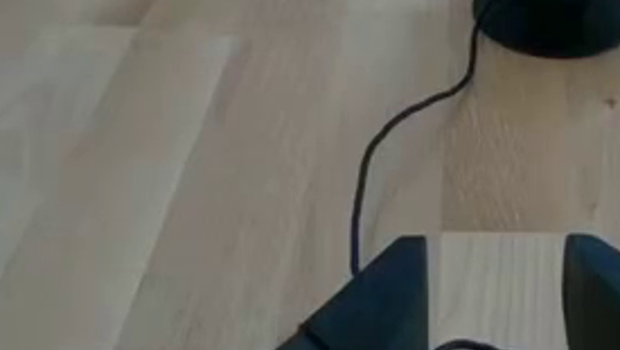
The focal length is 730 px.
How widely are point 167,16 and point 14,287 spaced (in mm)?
140

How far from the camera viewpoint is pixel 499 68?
0.274m

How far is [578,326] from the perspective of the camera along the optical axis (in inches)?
3.61

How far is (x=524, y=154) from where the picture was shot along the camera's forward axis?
241 mm

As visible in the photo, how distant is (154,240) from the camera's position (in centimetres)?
23.9

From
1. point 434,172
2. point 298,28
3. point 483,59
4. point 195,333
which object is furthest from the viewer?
point 298,28

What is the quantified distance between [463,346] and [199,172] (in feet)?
0.359

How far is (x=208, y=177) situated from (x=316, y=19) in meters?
0.095

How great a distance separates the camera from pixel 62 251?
241 mm

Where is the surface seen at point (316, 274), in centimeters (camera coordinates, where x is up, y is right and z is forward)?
(-2.9, 0.3, 22.0)

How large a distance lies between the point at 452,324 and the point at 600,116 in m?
0.101

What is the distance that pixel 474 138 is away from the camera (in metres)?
0.249

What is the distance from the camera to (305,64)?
0.290 metres

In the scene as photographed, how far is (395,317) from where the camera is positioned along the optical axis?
7.8 centimetres

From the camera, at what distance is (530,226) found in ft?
0.719

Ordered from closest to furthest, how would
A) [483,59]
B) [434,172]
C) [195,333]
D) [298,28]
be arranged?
[195,333]
[434,172]
[483,59]
[298,28]

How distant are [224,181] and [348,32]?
0.089 m

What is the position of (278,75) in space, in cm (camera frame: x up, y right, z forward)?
(3.9, -1.1, 28.8)

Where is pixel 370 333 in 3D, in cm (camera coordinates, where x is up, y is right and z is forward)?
(-1.6, 0.6, 7.4)

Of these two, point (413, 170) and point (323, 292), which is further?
point (413, 170)

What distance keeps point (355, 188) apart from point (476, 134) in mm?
48

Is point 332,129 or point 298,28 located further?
point 298,28

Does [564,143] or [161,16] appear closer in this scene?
[564,143]
